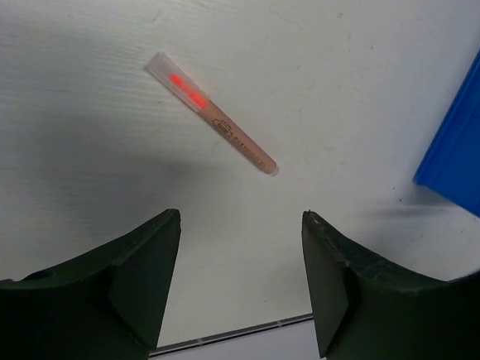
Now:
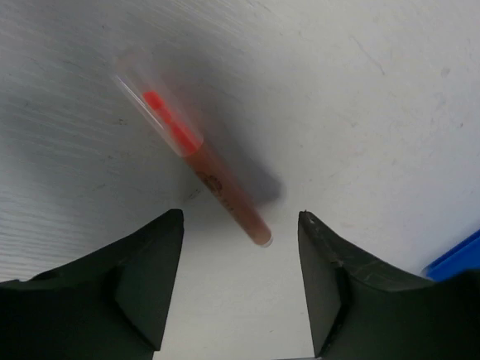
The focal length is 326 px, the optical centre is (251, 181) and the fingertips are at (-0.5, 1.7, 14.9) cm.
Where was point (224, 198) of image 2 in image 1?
[234, 136]
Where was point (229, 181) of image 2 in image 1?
[235, 124]
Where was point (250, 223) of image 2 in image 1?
[259, 155]
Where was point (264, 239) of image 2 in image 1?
[271, 167]
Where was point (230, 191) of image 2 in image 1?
[238, 130]
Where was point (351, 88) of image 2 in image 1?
[286, 43]
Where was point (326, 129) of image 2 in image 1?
[282, 75]
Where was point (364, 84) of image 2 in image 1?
[292, 38]
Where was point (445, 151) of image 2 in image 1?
[371, 69]
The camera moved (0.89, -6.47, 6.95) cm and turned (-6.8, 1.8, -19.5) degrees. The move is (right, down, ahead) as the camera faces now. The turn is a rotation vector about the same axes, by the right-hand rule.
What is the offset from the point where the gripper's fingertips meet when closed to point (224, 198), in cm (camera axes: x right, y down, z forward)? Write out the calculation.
Match in image 1: (234, 136)
Lens distortion: small
With the camera's turn undone = (234, 136) rotated by (6.8, -1.8, 19.5) degrees = (246, 91)
Disparity in y = 91 - 198 = -107 px
Pixels from centre = 91 - 181 = -90 px
Depth = (focal length * move down - pixels from centre * move ahead) / disparity = (326 * (-6.47) - (-90) * 6.95) / (-107) = (-2109.22 - (-625.5)) / (-107) = -1483.72 / (-107) = 13.9 cm
Right of the camera = (x - centre x) * depth / focal length = (224 - 251) * 13.9 / 326 = -1.2 cm
Down from the camera = (y - centre y) * depth / focal length = (198 - 181) * 13.9 / 326 = 0.7 cm
Offset = (right, down, depth) - fingertips = (-1.2, 0.7, 13.9) - (-0.5, 1.7, 14.9) = (-0.7, -1.0, -1.0) cm
If I closed now, would that point be between the fingertips? maybe
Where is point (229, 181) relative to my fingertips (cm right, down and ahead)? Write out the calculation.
Match in image 1: (235, 124)
Lens distortion: small
With the camera's turn undone = (235, 124) rotated by (6.8, -1.8, 19.5) degrees = (252, 80)
Disparity in y = 80 - 181 = -101 px
Pixels from centre = 80 - 181 = -101 px
Depth = (focal length * move down - pixels from centre * move ahead) / disparity = (326 * (-6.47) - (-101) * 6.95) / (-101) = (-2109.22 - (-701.95)) / (-101) = -1407.27 / (-101) = 13.9 cm
Right of the camera = (x - centre x) * depth / focal length = (229 - 251) * 13.9 / 326 = -0.9 cm
Down from the camera = (y - centre y) * depth / focal length = (181 - 181) * 13.9 / 326 = 0.0 cm
Offset = (right, down, depth) - fingertips = (-0.9, 0.0, 13.9) - (-0.5, 1.7, 14.9) = (-0.4, -1.7, -1.0) cm
If I closed now, would that point be between the fingertips? maybe
